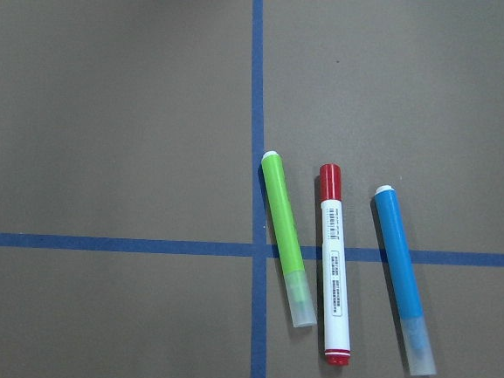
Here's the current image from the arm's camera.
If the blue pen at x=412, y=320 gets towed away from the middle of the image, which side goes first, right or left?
right
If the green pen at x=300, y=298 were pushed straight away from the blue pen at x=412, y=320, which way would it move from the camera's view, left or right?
left
